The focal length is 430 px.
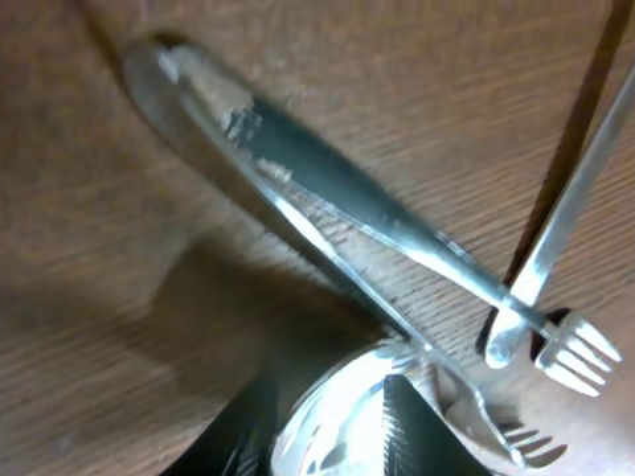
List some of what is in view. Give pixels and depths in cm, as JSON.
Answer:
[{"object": "long metal knife", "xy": [316, 173], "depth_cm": 8.4}, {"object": "crossing handle", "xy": [606, 132], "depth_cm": 12.6}, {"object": "shiny spoon bowl", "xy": [335, 417], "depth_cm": 10.1}, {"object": "fork", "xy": [573, 356], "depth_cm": 16.1}]

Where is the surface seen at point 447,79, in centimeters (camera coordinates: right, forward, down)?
(2.8, 9.1, -3.4)

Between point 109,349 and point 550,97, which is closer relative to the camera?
point 109,349

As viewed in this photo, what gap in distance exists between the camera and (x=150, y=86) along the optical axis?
2.55 inches

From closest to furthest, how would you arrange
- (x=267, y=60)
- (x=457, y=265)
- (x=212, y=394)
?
(x=267, y=60) < (x=212, y=394) < (x=457, y=265)

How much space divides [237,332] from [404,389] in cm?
3.5

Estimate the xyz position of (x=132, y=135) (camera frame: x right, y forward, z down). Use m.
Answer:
(-0.028, 0.066, -0.016)

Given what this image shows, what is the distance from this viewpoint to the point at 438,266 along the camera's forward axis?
0.111 m

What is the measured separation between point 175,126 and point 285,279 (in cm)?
3.8

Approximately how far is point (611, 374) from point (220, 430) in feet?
0.692

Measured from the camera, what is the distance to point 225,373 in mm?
92

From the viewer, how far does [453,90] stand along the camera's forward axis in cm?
9.3

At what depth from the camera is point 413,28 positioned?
0.271 ft

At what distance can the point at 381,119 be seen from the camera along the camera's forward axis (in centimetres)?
8.7

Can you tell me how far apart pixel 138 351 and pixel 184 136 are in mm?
41

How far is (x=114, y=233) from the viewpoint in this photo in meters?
0.070

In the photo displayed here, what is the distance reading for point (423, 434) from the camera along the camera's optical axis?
65 millimetres

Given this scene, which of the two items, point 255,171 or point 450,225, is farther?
point 450,225
